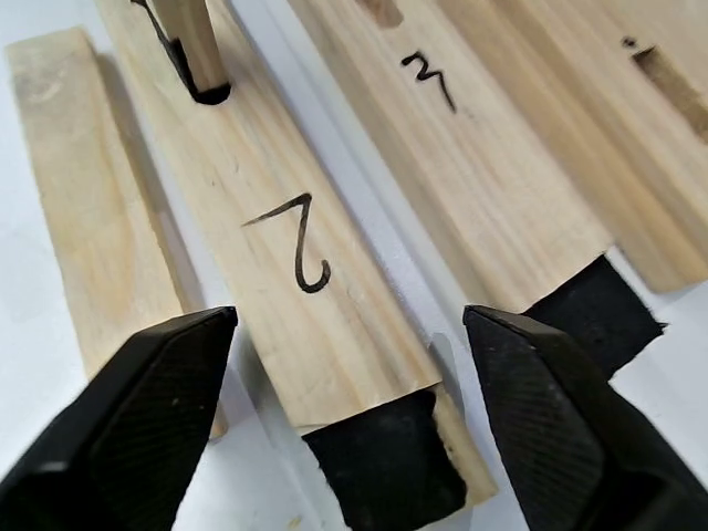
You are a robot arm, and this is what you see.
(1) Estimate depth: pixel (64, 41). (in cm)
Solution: around 12.7 centimeters
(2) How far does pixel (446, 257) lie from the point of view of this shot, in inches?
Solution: around 4.8 inches
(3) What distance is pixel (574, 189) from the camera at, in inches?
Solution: around 4.9 inches
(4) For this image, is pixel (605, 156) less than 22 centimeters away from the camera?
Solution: yes
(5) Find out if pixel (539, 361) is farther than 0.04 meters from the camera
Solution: yes
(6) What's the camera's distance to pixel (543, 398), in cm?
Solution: around 6.1 centimeters
